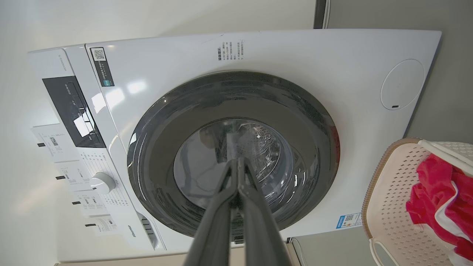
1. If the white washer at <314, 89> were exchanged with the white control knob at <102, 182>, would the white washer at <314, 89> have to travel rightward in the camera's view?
no
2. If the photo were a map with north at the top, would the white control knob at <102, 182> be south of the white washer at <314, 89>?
yes
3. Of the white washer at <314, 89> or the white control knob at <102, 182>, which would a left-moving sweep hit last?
the white control knob
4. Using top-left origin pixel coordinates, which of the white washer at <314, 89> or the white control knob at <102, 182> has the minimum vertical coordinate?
the white washer
